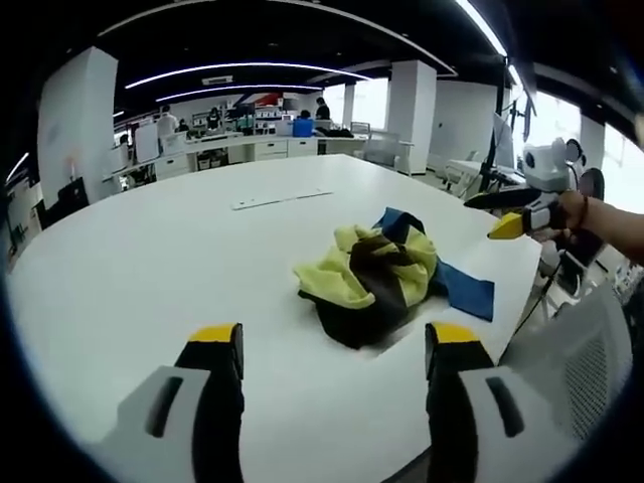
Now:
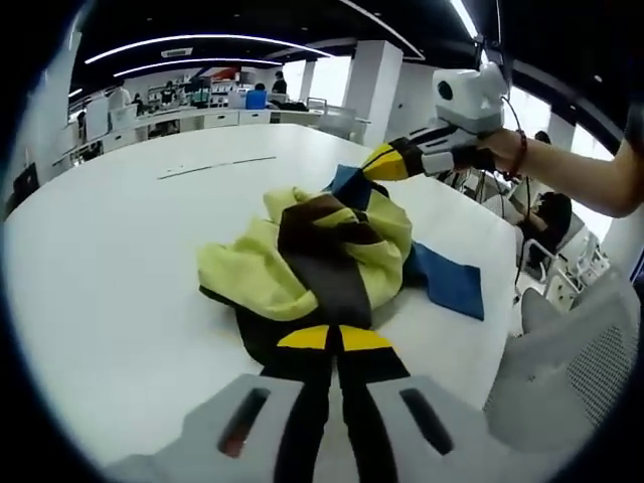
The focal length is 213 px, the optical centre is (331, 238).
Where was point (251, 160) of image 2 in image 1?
[312, 196]
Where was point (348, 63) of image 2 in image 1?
[386, 86]
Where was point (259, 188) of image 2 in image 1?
[325, 223]
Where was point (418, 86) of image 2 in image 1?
[454, 103]
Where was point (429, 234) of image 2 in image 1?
[457, 253]
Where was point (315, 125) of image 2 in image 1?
[361, 151]
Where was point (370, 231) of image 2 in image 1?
[407, 257]
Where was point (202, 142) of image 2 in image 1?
[264, 176]
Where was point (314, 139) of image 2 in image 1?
[365, 173]
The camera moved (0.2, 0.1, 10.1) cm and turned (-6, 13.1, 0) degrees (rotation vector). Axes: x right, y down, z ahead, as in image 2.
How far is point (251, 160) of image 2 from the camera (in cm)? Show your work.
Match in image 1: (312, 196)
Lens distortion: too large to triangulate
Depth by eye: about 44.2 cm
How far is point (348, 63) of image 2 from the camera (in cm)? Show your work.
Match in image 1: (386, 86)
Lens distortion: too large to triangulate
Depth by eye: about 381.8 cm
